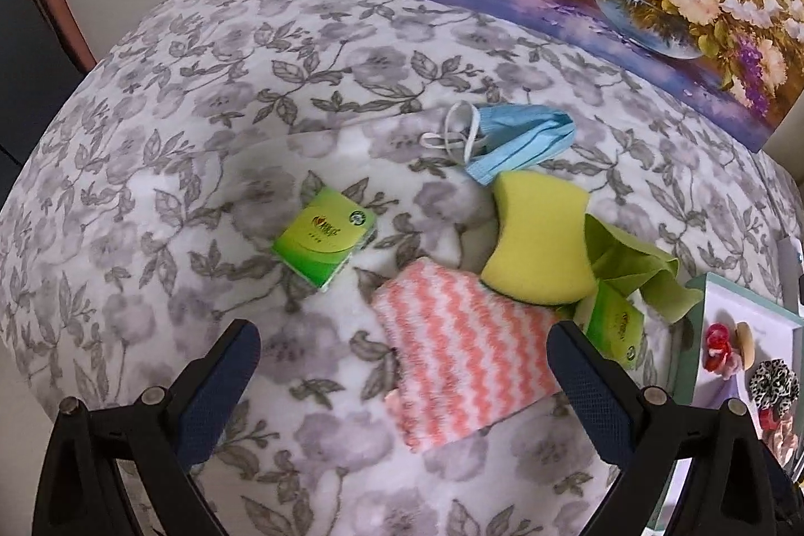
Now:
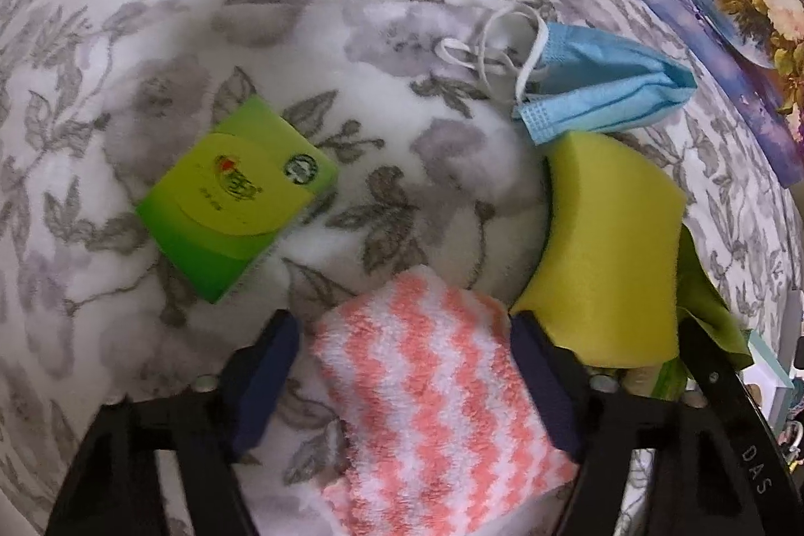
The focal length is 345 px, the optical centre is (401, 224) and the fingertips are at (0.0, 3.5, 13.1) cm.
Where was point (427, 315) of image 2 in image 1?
[426, 278]
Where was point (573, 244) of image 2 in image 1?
[506, 239]
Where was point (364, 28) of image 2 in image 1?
[376, 138]
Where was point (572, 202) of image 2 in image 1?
[505, 215]
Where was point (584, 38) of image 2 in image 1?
[500, 113]
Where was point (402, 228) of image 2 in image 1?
[414, 244]
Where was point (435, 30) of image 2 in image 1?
[417, 130]
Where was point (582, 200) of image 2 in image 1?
[510, 213]
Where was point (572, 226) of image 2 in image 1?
[506, 230]
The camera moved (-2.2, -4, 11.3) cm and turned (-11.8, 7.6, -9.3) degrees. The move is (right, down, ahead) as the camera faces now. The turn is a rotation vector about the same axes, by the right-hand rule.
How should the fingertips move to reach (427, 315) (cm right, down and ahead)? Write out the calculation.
Match in image 1: (426, 278)
Lens distortion: small
With the camera's turn undone = (426, 278) rotated by (11.8, -7.6, 9.3) degrees = (377, 206)
Shift in y = 206 - 315 = -109 px
Pixels from centre = 206 - 224 = -18 px
Depth = (focal length * move down - pixels from centre * move ahead) / shift = (345 * (-4) - (-18) * 11.3) / (-109) = (-1380 - (-203.4)) / (-109) = -1176.6 / (-109) = 10.8 cm
Right of the camera = (x - centre x) * depth / focal length = (427 - 401) * 10.8 / 345 = 0.8 cm
Down from the camera = (y - centre y) * depth / focal length = (315 - 224) * 10.8 / 345 = 2.8 cm
From the fingertips = (right, down, depth) - fingertips = (0.8, 2.8, 10.8) - (0.0, 3.5, 13.1) = (0.8, -0.7, -2.3) cm
If I closed now, would that point be between the fingertips? maybe
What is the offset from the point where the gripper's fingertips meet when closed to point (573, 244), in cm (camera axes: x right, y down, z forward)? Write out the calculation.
Match in image 1: (506, 239)
Lens distortion: too large to triangulate
Depth by eye: about 11.2 cm
Right of the camera: about 6.1 cm
Down from the camera: about 0.7 cm
From the fingertips = (right, down, depth) - fingertips = (6.1, 0.7, 11.2) - (0.0, 3.5, 13.1) = (6.1, -2.8, -1.9) cm
If I closed now, would that point be between the fingertips? no
